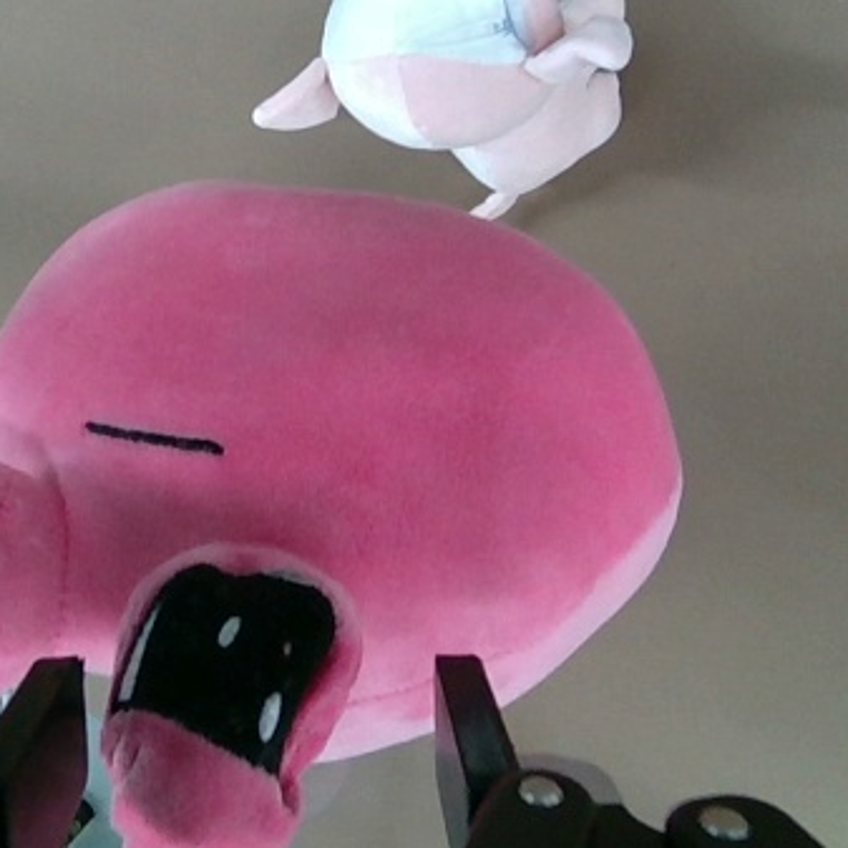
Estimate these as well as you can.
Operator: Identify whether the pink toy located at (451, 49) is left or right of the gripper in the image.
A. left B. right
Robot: B
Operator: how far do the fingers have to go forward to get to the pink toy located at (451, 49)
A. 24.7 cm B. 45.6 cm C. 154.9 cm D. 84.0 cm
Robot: A
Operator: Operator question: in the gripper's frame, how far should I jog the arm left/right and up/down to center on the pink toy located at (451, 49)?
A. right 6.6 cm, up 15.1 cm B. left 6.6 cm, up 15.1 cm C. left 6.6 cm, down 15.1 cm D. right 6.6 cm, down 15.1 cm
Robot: A
